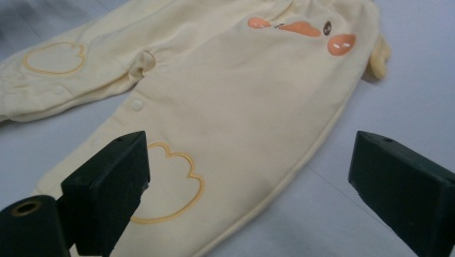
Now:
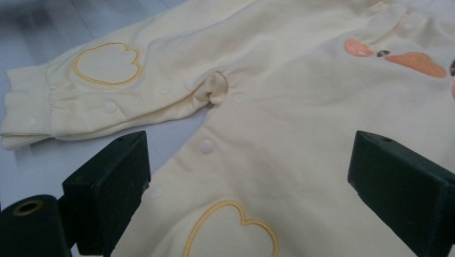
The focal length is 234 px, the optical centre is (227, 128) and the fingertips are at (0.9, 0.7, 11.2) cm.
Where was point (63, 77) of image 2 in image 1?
[14, 71]
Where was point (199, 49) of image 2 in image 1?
[132, 37]
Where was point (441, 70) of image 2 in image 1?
[317, 31]
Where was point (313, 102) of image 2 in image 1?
[225, 66]
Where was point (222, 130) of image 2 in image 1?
[149, 92]
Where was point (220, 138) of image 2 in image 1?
[148, 98]
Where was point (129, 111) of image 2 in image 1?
[75, 91]
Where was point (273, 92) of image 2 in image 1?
[193, 63]
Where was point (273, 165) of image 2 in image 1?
[191, 113]
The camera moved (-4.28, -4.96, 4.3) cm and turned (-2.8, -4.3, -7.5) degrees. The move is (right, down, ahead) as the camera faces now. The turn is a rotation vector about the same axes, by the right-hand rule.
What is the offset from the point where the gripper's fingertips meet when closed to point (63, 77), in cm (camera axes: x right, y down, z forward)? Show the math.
Same point in image 1: (14, 71)
Lens distortion: small
Without the rotation = (14, 71) rotated by (2.8, 4.3, 7.5) degrees = (50, 38)
Disparity in y = 38 − 77 = -39 px
Pixels from centre = 38 − 128 = -90 px
Depth = (focal length × move down − pixels from centre × move ahead) / disparity = (234 × (-4.96) − (-90) × 4.3) / (-39) = (-1160.64 − (-387)) / (-39) = -773.64 / (-39) = 19.8 cm
Right of the camera = (x − centre x) × depth / focal length = (63 − 227) × 19.8 / 234 = -13.9 cm
Down from the camera = (y − centre y) × depth / focal length = (77 − 128) × 19.8 / 234 = -4.3 cm
From the fingertips = (right, down, depth) − fingertips = (-13.9, -4.3, 19.8) − (0.9, 0.7, 11.2) = (-14.8, -5.0, 8.6) cm
If I closed now, would that point be between the fingertips? no
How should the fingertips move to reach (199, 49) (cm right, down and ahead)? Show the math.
Same point in image 1: (132, 37)
Lens distortion: small
Without the rotation = (132, 37) rotated by (2.8, 4.3, 7.5) degrees = (163, 16)
Disparity in x = 163 − 199 = -36 px
Pixels from centre = 163 − 227 = -64 px
Depth = (focal length × move right − pixels from centre × move ahead) / disparity = (234 × (-4.28) − (-64) × 4.3) / (-36) = (-1001.52 − (-275.2)) / (-36) = -726.32 / (-36) = 20.2 cm
Right of the camera = (x − centre x) × depth / focal length = (199 − 227) × 20.2 / 234 = -2.4 cm
Down from the camera = (y − centre y) × depth / focal length = (49 − 128) × 20.2 / 234 = -6.8 cm
From the fingertips = (right, down, depth) − fingertips = (-2.4, -6.8, 20.2) − (0.9, 0.7, 11.2) = (-3.3, -7.5, 9.0) cm
If I closed now, would that point be between the fingertips? no
